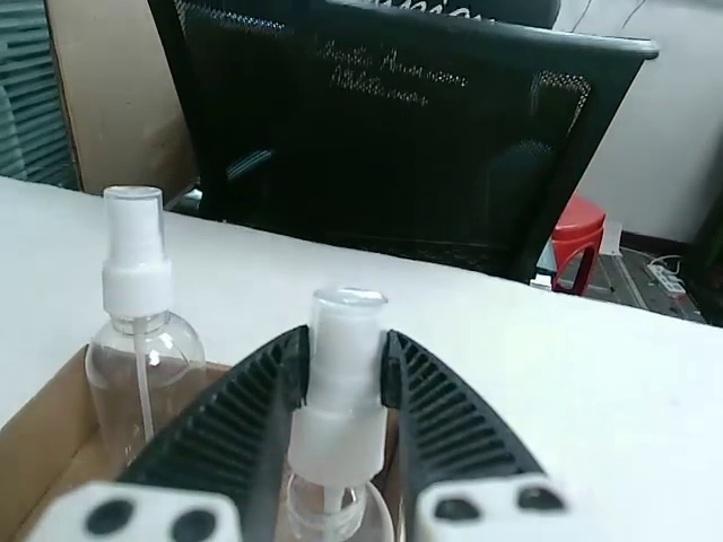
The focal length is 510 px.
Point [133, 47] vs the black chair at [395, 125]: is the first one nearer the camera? No.
